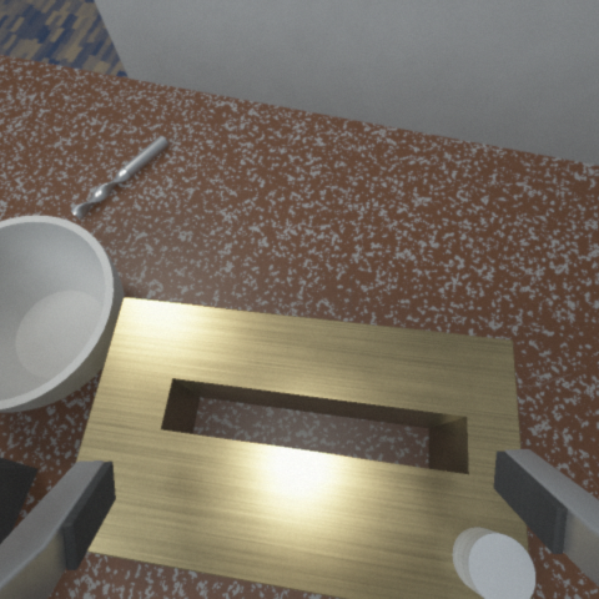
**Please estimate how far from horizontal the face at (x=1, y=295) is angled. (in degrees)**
56

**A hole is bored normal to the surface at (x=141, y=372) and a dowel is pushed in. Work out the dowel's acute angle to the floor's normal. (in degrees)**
0

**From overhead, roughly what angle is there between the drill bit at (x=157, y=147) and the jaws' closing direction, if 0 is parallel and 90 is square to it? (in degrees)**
46

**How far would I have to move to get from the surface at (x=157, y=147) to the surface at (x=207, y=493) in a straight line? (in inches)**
7

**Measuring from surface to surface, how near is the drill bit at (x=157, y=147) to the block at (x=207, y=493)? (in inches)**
3

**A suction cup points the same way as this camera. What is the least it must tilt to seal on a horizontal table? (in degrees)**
22

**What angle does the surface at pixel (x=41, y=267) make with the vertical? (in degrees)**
33

